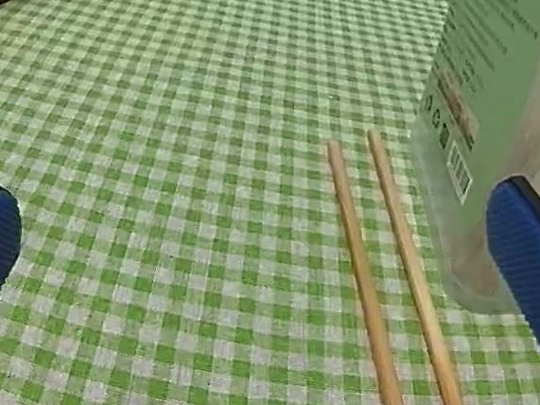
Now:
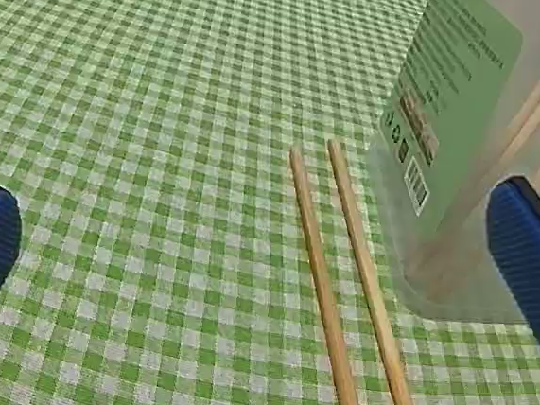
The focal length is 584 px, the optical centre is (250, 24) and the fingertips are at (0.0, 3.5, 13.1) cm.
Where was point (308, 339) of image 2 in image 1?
[350, 344]
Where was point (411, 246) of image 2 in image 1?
[457, 237]
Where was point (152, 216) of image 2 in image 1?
[182, 223]
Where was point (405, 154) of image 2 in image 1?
[446, 140]
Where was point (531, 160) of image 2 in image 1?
out of view
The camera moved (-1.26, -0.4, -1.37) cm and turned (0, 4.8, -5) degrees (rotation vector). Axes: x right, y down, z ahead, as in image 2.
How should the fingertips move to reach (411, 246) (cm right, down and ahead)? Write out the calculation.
Same point in image 1: (457, 237)
Lens distortion: too large to triangulate
Depth by eye ~ 24.3 cm
Right of the camera ~ 7.3 cm
Down from the camera ~ 10.0 cm
From the fingertips = (right, down, depth) - fingertips = (7.3, 10.0, 24.3) - (0.0, 3.5, 13.1) = (7.3, 6.5, 11.2) cm
Between the fingers? no
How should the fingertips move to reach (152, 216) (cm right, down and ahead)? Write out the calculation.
Same point in image 1: (182, 223)
Lens distortion: small
With the camera's turn undone = (182, 223) rotated by (0, -4.8, 5) degrees = (114, 217)
Parallax in x = 114 - 152 = -38 px
Pixels from centre = 114 - 250 = -136 px
Depth = (focal length * move right - pixels from centre * move ahead) / parallax = (584 * (-1.26) - (-136) * (-1.37)) / (-38) = (-735.84 - 186.32) / (-38) = -922.16 / (-38) = 24.3 cm
Right of the camera ~ -4.3 cm
Down from the camera ~ 8.4 cm
From the fingertips = (right, down, depth) - fingertips = (-4.3, 8.4, 24.3) - (0.0, 3.5, 13.1) = (-4.3, 4.9, 11.2) cm
Between the fingers? no
